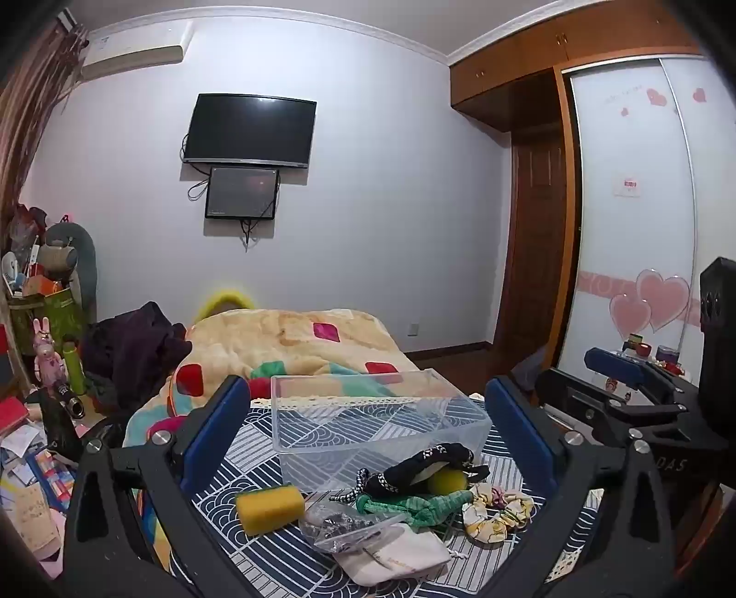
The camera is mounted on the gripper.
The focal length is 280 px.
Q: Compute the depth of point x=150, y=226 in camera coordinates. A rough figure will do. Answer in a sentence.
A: That's 1198 millimetres.
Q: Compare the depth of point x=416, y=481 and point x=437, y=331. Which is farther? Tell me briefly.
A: Farther: point x=437, y=331
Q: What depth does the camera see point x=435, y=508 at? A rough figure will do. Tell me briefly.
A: Maybe 188 millimetres.
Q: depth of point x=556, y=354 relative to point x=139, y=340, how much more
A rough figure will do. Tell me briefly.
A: About 644 millimetres further away.
